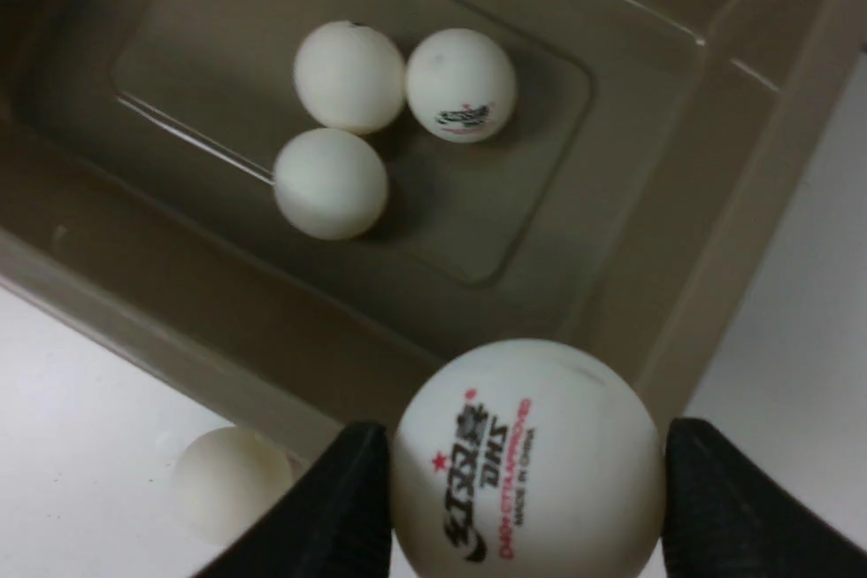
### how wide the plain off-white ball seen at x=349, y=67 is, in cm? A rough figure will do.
~4 centimetres.

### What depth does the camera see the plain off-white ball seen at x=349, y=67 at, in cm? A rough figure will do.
~27 centimetres.

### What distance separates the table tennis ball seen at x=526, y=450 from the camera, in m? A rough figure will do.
~0.10 metres.

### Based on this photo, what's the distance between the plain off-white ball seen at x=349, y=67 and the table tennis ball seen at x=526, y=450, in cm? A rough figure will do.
~20 centimetres.

